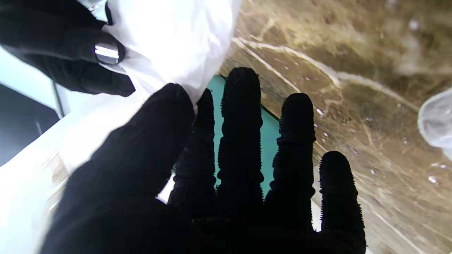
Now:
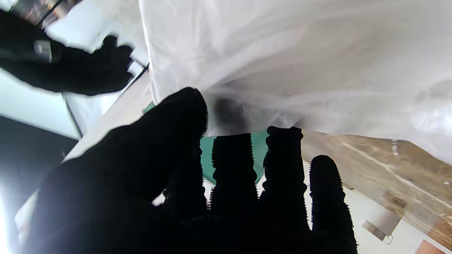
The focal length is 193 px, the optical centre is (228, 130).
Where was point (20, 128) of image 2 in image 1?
out of view
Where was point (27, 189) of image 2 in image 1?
out of view
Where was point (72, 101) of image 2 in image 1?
hidden
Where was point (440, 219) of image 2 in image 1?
out of view
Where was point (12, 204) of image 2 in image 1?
out of view
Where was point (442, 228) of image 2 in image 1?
out of view
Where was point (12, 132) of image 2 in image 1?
out of view
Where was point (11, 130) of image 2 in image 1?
out of view
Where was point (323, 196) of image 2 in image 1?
on the gripper
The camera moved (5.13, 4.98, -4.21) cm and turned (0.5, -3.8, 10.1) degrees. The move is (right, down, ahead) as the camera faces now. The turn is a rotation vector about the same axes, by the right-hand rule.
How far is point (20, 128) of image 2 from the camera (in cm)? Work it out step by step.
Match in image 1: out of view, so can't triangulate
Estimated depth: about 240.7 cm
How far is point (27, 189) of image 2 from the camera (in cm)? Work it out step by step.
Match in image 1: out of view, so can't triangulate
Estimated depth: about 231.6 cm
